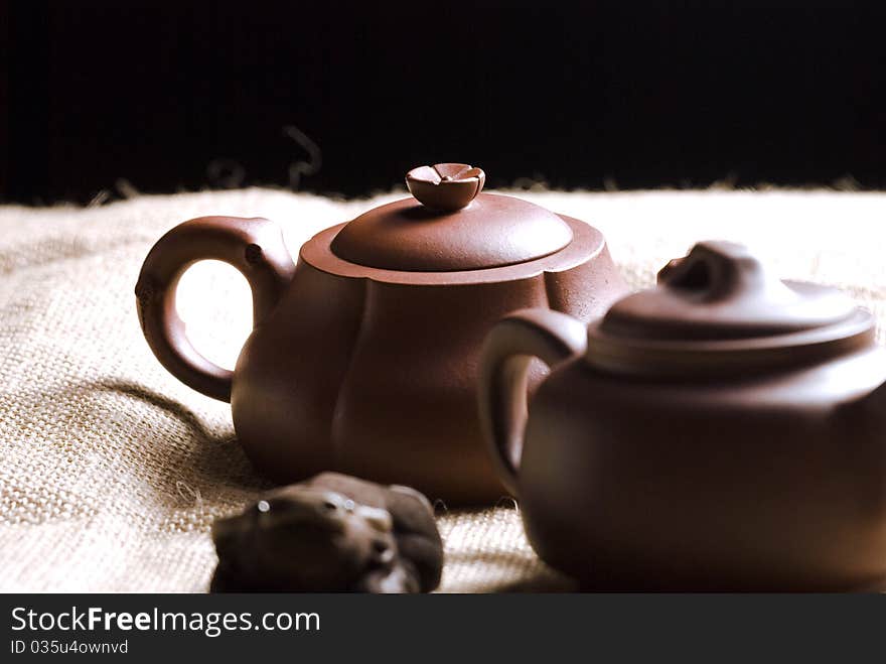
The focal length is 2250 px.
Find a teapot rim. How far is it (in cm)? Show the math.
Location: (728, 350)
Edges: (583, 360), (873, 340)
Size in the image = √((873 - 583)² + (360 - 340)²) = 291 px
Actual size ≈ 6.4 cm
Distance from the camera = focal length × actual size / size in the image = 2250 × 6.4 / 291 = 49.5 cm
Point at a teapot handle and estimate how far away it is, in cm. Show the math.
Location: (511, 377)
Edges: (499, 476), (544, 310)
Size in the image = √((544 - 499)² + (476 - 310)²) = 172 px
Actual size ≈ 4.1 cm
Distance from the camera = focal length × actual size / size in the image = 2250 × 4.1 / 172 = 53.6 cm
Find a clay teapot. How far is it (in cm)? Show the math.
Location: (378, 328)
Edges: (172, 373), (611, 268)
Size in the image = √((611 - 172)² + (373 - 268)²) = 451 px
Actual size ≈ 12.3 cm
Distance from the camera = focal length × actual size / size in the image = 2250 × 12.3 / 451 = 61.4 cm
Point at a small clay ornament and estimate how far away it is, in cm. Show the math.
Location: (330, 541)
Edges: (215, 547), (439, 535)
Size in the image = √((439 - 215)² + (547 - 535)²) = 224 px
Actual size ≈ 5.0 cm
Distance from the camera = focal length × actual size / size in the image = 2250 × 5.0 / 224 = 50.2 cm
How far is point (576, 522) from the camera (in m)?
0.510
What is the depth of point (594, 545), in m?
0.508
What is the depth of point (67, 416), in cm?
67.0
